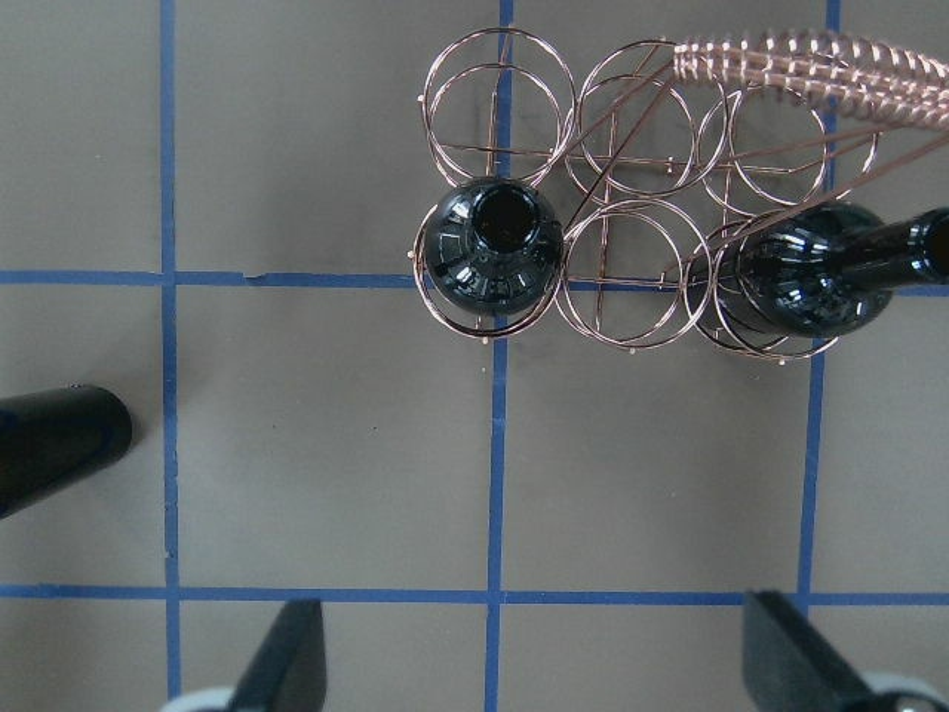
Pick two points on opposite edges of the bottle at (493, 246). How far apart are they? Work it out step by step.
True span ≈ 7.0 cm
Edge pixels: (424, 246), (562, 246)
Apparent span = 562 - 424 = 138 px
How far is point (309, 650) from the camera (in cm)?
13.2
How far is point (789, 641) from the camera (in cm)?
12.3
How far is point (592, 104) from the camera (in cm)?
49.8
